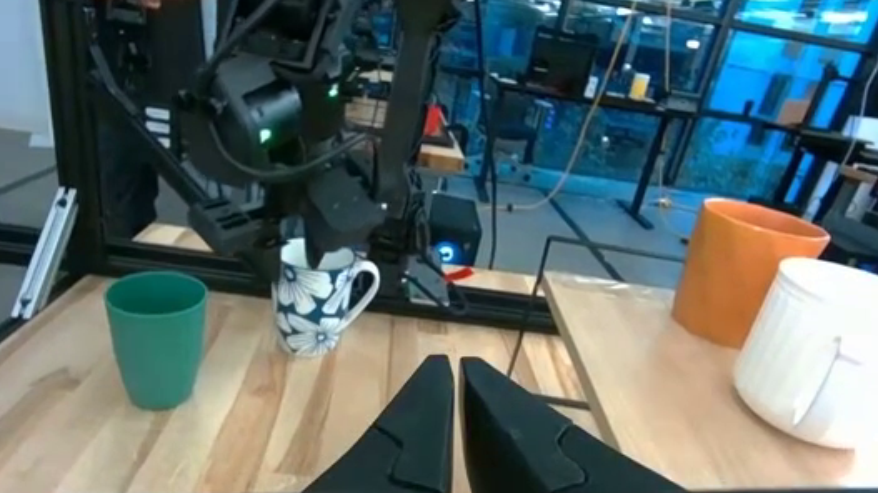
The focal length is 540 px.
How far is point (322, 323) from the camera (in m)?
0.552
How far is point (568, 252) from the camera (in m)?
3.682
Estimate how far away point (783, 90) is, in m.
4.311
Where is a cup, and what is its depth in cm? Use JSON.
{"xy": [157, 337], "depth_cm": 42.2}
